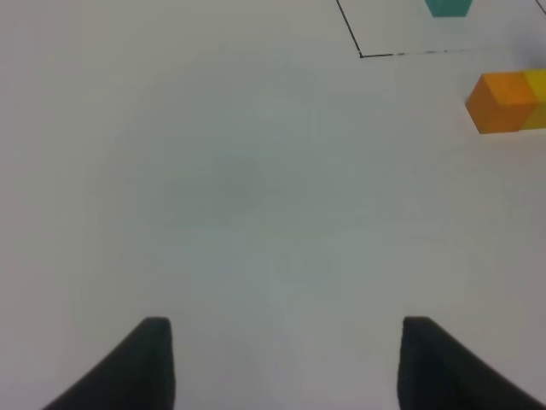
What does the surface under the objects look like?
It is a plain, smooth, pale grey or white surface.
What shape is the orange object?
It is a block with flat sides, like a cube.
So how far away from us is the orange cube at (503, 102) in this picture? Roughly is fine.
45 cm.
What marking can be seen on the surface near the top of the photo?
Thin black lines
